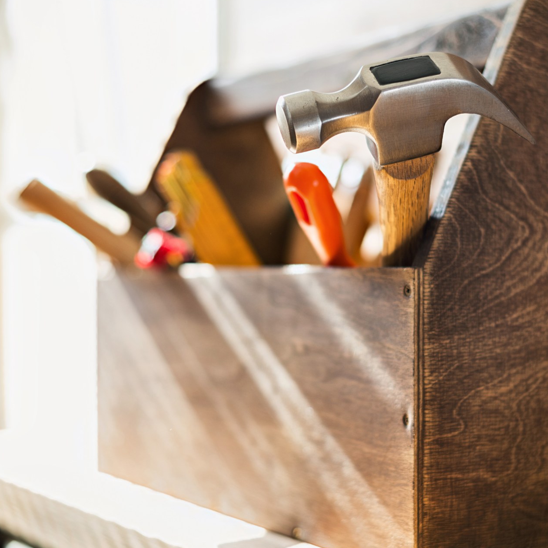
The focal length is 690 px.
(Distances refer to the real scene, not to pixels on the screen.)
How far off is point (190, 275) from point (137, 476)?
22 cm

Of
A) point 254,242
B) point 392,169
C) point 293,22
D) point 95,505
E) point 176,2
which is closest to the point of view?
point 392,169

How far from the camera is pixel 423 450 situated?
0.43 meters

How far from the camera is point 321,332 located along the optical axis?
50 cm

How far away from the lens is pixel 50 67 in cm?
116

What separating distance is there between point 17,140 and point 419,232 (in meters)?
0.91

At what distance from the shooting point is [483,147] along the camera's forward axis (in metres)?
0.45

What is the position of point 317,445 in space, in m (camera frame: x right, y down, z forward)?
(0.03, 0.12, 0.51)

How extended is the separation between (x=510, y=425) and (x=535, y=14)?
28 centimetres

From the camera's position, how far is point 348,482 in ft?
1.58

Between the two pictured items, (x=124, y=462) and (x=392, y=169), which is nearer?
(x=392, y=169)

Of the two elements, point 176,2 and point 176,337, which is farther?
point 176,2

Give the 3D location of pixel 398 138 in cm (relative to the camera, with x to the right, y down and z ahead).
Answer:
(7, -8, 39)

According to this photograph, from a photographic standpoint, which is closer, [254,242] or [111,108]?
[254,242]

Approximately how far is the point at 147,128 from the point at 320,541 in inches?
32.7

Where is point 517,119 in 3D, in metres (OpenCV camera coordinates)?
(0.14, -0.09, 0.40)

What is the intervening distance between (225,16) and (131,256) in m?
0.52

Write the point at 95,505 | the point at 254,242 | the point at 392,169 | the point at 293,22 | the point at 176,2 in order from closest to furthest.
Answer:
the point at 392,169 → the point at 95,505 → the point at 254,242 → the point at 293,22 → the point at 176,2

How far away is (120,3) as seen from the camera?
3.78 feet

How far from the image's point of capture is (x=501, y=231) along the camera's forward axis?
18.1 inches

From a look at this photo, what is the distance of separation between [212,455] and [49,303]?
2.26 feet

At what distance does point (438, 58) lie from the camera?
39 centimetres

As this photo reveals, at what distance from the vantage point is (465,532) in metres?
0.45
